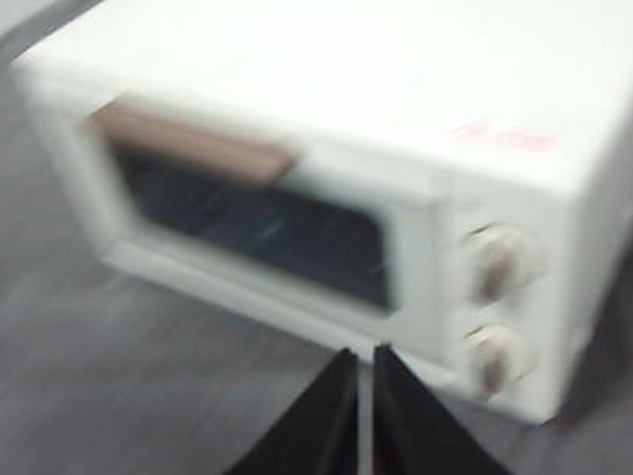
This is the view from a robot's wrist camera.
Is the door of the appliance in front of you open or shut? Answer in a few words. It is shut.
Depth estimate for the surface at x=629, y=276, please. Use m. roughly 0.507 m
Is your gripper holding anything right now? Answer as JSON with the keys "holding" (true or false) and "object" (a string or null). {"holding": false, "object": null}
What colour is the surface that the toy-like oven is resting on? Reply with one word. Grey
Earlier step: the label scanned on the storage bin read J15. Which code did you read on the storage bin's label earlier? The storage bin's label read J15.
